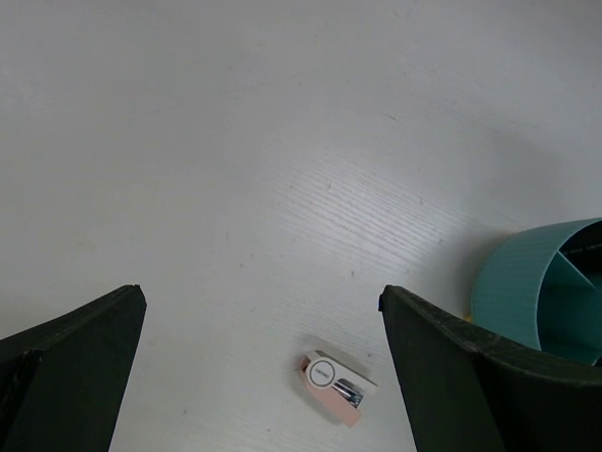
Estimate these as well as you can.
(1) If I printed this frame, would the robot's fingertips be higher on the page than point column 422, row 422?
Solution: yes
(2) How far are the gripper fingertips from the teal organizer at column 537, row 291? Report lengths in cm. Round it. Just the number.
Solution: 23
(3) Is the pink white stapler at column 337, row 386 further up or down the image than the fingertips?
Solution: down
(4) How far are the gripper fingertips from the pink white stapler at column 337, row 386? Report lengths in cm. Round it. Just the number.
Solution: 20
